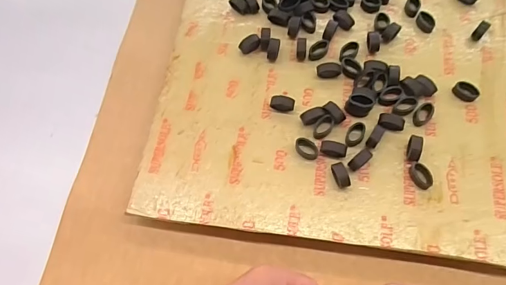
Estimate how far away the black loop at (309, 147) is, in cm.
33.9
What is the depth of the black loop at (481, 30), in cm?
38.1
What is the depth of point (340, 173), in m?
0.319
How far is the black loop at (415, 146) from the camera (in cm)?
33.3
